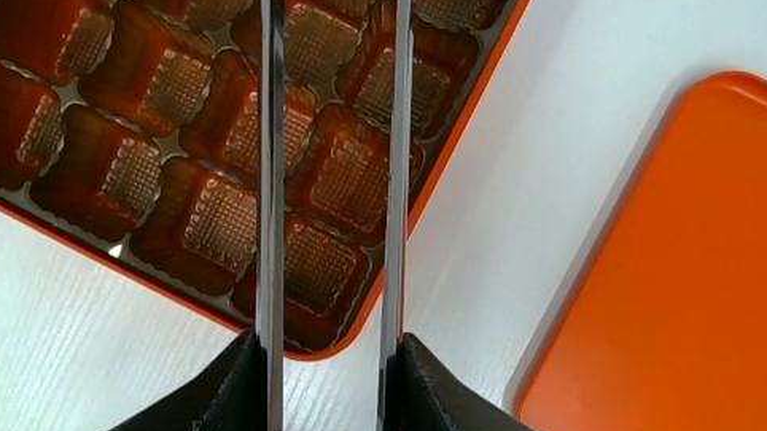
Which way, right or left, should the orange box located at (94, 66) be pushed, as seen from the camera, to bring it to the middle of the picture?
right
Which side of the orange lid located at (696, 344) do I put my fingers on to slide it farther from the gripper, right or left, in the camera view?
left
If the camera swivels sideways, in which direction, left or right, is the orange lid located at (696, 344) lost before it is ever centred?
left
